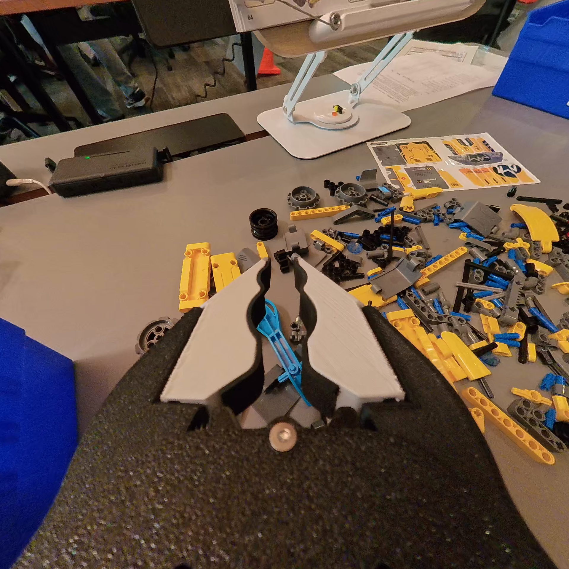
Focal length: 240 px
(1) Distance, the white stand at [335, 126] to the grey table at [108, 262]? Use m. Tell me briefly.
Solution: Estimated: 0.37 meters.
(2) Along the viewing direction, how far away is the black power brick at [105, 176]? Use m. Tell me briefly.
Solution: Looks like 0.30 meters.
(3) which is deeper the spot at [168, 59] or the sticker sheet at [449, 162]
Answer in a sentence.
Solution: The spot at [168, 59] is deeper.
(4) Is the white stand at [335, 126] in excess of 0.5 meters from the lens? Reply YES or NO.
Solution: NO
